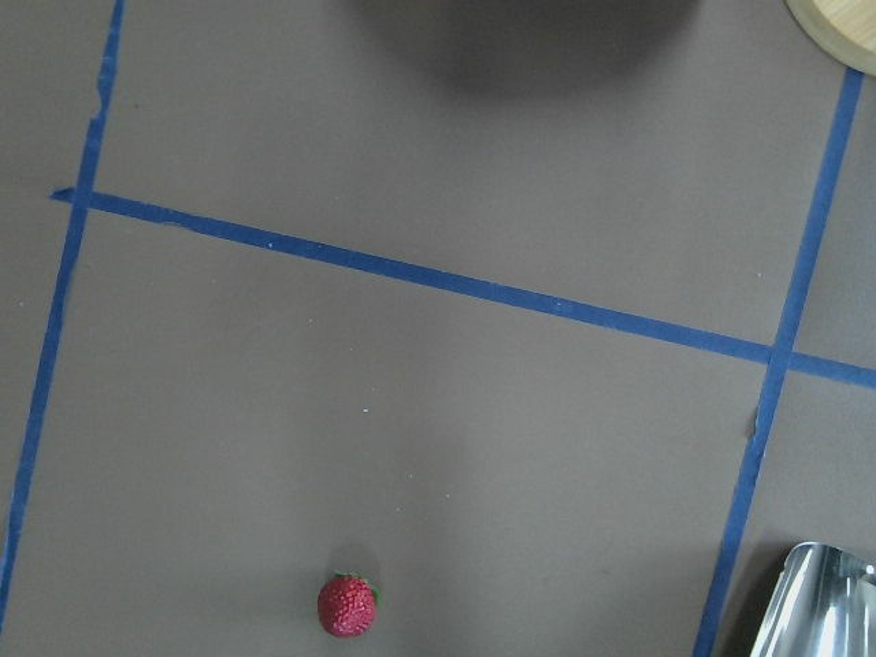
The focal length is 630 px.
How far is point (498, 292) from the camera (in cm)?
34.8
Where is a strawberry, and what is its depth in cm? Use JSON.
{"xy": [348, 598], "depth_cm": 33.9}
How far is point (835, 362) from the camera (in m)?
0.339
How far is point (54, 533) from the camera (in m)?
0.367
